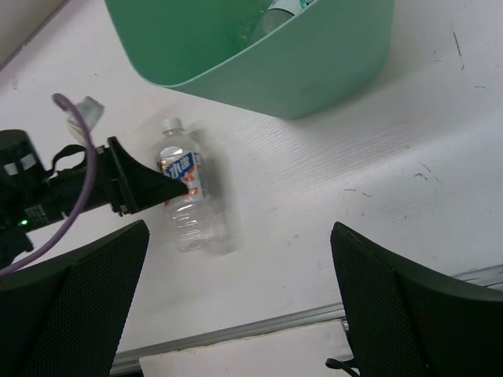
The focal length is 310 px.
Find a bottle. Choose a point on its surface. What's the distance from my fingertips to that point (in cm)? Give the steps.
Where the fingertips would meet: at (238, 227), depth ≈ 14.9 cm
Bottle: at (178, 160), depth ≈ 45.5 cm
Ahead = object depth - fingertip depth = 45.5 - 14.9 = 30.6 cm
Right of the fingertips ≈ -10.2 cm
Down from the fingertips ≈ -6.5 cm
Straight-line distance = √(ahead² + right² + down²) = √(30.6² + (-10.2)² + (-6.5)²) = 32.9 cm
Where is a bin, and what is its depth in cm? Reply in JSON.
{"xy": [184, 46], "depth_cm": 31.9}
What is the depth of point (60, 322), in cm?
8.3
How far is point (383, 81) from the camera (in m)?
0.392
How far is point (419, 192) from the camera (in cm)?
38.4
